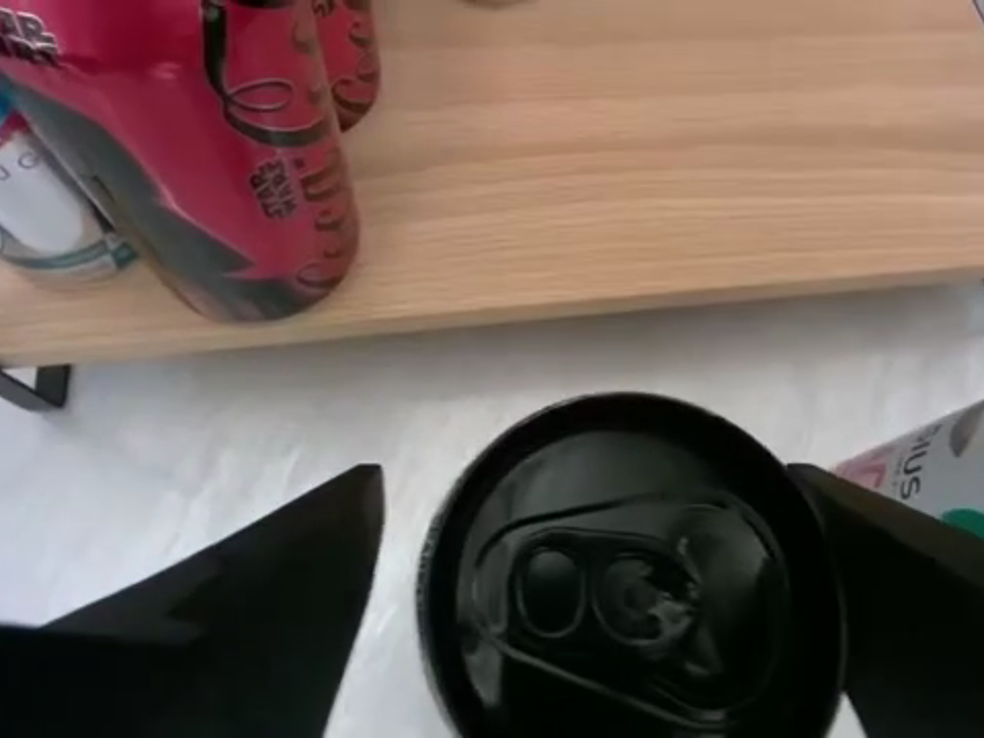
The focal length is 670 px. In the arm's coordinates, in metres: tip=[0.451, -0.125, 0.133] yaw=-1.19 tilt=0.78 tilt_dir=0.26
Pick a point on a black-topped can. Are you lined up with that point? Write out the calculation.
Black-topped can: pixel (630, 564)
Where the gripper would land if lowered vertically: (575, 490)
Error right in the image ≈ 0.003 m
Error up in the image ≈ -0.015 m
Image right, in the arm's axes = (cos(yaw), sin(yaw)) = (cos(-1.19), sin(-1.19)) = (0.372, -0.928)
Image up, in the arm's axes = (-sin(yaw), cos(yaw)) = (0.928, 0.372)
Move = error right * image right + error up * image up = 0.003 * (0.372, -0.928) + (-0.015) * (0.928, 0.372) = (-0.013, -0.008) m
New position = tip + move = (0.451, -0.125) + (-0.013, -0.008) = (0.438, -0.133) m
Length of the move = sqrt((-0.013)^2 + (-0.008)^2) = 0.015 m
Lined up (within 0.02 m)? 0.015 < 0.02, so yes
